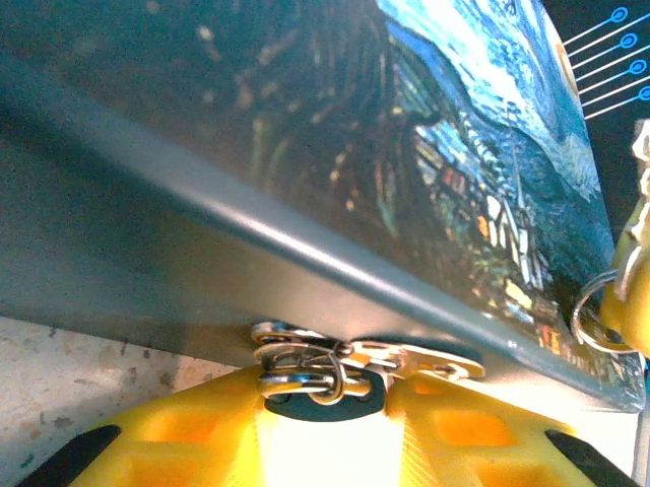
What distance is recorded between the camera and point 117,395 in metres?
0.082

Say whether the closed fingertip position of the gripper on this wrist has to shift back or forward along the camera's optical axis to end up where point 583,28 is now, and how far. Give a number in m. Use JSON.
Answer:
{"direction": "forward", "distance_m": 0.448}

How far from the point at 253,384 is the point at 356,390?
2.1cm

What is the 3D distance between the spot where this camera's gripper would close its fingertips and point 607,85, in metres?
0.633

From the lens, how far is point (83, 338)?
8.0 centimetres

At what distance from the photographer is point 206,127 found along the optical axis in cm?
3.3

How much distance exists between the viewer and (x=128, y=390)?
84 mm

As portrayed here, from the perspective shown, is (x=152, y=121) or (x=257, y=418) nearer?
(x=152, y=121)

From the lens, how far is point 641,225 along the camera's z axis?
6.2 centimetres

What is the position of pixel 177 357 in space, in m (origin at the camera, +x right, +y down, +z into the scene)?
(-0.035, 0.027, 0.092)

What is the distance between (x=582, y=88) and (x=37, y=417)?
681mm

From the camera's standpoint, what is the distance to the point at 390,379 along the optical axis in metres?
0.082

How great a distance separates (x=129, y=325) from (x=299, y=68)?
0.054 m

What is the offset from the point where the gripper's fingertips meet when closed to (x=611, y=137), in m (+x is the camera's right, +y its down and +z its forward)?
(0.393, -0.179, 0.443)

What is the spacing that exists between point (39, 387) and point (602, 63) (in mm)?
686

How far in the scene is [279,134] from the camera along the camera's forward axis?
1.54 inches

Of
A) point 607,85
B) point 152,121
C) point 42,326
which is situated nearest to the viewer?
point 152,121

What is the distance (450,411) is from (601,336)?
0.032m

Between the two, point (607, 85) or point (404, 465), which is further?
point (607, 85)

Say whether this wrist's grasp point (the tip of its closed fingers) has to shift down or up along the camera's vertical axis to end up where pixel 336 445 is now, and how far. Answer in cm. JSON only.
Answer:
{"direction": "down", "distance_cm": 2.8}

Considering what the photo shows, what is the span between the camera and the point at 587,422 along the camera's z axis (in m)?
0.278

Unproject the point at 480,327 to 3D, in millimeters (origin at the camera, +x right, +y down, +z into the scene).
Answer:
(20, 11, 51)

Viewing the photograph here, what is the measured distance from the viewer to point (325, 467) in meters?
0.115

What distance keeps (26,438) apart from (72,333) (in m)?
0.019

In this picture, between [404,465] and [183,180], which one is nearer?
[183,180]

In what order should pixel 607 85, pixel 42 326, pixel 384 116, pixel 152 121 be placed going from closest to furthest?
pixel 152 121 < pixel 384 116 < pixel 42 326 < pixel 607 85

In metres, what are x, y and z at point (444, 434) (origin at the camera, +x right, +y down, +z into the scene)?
(0.020, 0.033, 0.067)
